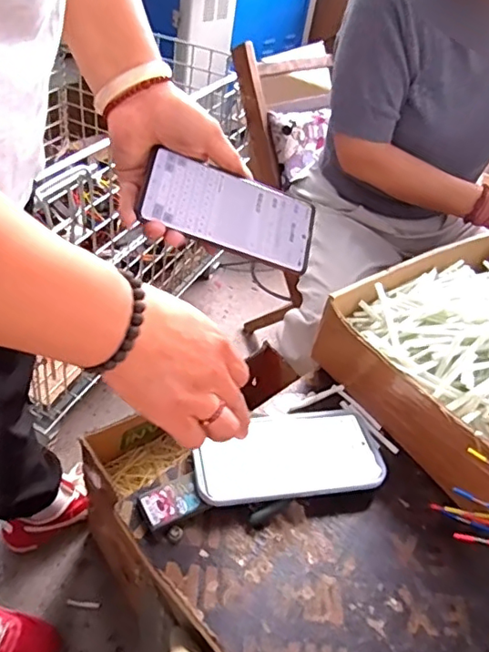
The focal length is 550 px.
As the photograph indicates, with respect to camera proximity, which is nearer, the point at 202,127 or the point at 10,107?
the point at 10,107

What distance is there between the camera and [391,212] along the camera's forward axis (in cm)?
97.9

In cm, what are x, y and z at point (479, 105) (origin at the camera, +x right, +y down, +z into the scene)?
(36.5, -34.4, 84.6)

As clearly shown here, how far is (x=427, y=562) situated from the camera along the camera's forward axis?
48.6 centimetres

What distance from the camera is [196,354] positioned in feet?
1.23

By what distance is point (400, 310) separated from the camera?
579 mm

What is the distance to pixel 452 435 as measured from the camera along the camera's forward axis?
489 mm

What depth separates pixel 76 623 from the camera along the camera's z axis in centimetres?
90.7

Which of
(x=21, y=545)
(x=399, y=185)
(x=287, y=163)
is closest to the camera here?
(x=399, y=185)

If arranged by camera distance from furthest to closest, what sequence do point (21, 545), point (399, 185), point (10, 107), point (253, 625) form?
1. point (21, 545)
2. point (399, 185)
3. point (253, 625)
4. point (10, 107)

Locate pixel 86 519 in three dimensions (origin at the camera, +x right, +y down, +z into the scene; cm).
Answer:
(-29.1, 35.2, 101.9)

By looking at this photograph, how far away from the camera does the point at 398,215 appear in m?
0.98

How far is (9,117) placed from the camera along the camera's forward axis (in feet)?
1.09

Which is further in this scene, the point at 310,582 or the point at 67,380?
the point at 67,380

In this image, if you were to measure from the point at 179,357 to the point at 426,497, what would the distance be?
296 millimetres

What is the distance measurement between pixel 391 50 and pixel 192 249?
0.70 metres

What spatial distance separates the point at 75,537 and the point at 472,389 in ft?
2.55

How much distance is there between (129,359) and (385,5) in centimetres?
66.0

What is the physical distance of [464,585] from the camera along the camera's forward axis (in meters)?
0.48

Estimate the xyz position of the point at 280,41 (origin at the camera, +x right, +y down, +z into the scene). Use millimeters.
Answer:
(138, -1077, 2009)

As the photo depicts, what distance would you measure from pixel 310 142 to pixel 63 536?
0.91m

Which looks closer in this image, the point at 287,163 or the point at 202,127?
the point at 202,127

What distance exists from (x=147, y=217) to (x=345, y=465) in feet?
0.93
